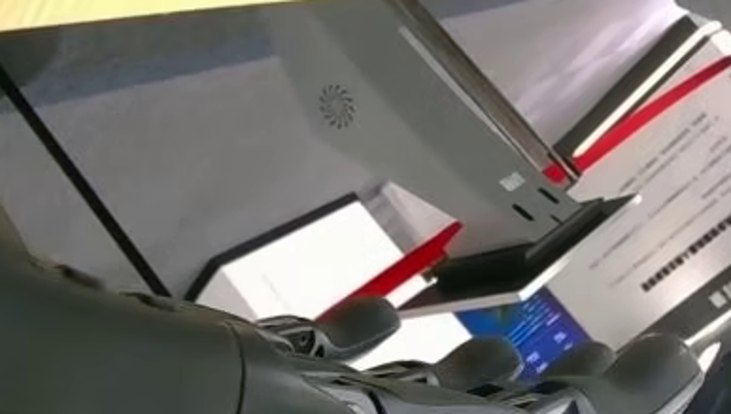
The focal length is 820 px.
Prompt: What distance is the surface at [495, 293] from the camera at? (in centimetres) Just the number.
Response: 142.6

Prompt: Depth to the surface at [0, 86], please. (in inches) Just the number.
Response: 67.0

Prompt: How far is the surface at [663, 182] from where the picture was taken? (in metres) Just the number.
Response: 5.387

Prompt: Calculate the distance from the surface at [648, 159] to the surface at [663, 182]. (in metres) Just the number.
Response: 0.188

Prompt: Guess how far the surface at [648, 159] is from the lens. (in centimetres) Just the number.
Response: 541.4

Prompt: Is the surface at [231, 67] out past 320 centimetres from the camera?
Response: No.

